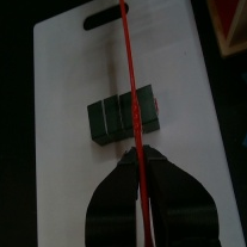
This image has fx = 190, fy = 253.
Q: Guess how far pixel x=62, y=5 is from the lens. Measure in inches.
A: 14.2 inches, roughly.
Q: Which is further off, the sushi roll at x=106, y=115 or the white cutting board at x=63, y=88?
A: The more distant is the white cutting board.
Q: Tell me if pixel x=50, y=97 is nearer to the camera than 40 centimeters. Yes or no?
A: Yes.
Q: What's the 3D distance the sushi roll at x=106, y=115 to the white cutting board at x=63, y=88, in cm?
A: Just about 10.7 centimeters.
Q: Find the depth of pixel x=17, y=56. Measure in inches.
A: 14.2 inches.
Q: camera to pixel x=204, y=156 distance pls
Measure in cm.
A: That's 23.5 centimeters.
